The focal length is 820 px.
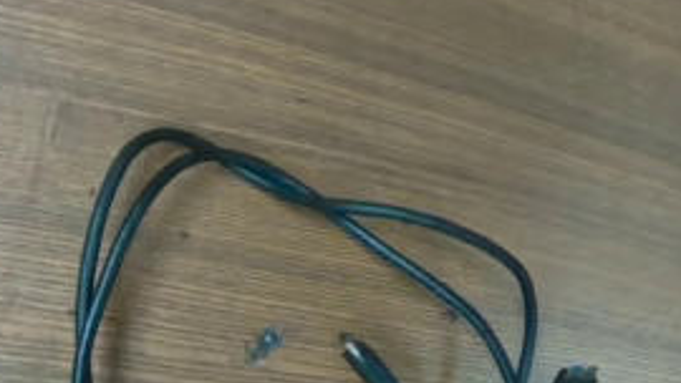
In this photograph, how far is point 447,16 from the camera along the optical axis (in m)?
0.404

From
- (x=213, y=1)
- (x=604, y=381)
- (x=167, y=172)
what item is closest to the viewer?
(x=167, y=172)

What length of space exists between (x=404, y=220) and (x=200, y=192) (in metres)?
0.093

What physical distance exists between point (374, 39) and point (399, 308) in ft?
0.411

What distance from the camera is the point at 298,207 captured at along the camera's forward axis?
0.363m

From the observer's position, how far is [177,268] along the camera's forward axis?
34.1 cm

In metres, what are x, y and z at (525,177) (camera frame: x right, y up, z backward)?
(0.093, 0.007, -0.406)

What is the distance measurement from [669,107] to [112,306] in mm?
310

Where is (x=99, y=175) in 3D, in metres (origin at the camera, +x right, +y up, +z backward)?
(-0.095, 0.006, -0.337)

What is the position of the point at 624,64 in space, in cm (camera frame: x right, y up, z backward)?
(15.3, 6.8, -43.9)

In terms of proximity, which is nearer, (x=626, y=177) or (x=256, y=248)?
(x=256, y=248)

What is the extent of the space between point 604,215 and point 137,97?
0.236 metres

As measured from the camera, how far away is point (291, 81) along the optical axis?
37.1cm

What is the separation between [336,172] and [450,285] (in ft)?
0.248

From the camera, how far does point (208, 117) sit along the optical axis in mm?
356

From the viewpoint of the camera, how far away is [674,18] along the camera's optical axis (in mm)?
456

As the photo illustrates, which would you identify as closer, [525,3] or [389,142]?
[389,142]

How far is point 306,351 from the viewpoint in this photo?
0.353 metres

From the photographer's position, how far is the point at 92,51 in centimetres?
34.4

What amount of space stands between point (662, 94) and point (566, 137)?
0.234 ft

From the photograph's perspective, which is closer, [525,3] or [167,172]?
[167,172]

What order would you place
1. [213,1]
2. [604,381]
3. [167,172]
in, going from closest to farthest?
[167,172] → [213,1] → [604,381]

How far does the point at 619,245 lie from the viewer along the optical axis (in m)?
0.420
